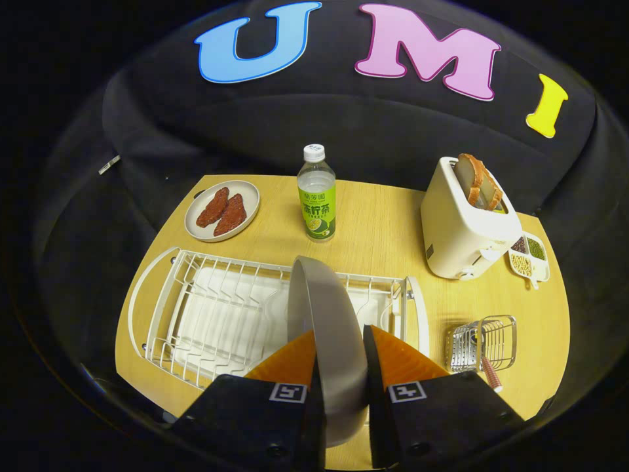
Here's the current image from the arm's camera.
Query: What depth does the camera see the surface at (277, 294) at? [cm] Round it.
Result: approx. 35 cm
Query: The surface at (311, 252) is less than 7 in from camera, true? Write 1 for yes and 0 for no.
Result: 0
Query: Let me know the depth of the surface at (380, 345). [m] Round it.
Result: approx. 0.10 m
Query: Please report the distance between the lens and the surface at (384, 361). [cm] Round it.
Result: approx. 9 cm
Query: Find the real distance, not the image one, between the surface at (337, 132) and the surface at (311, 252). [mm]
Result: approx. 344 mm
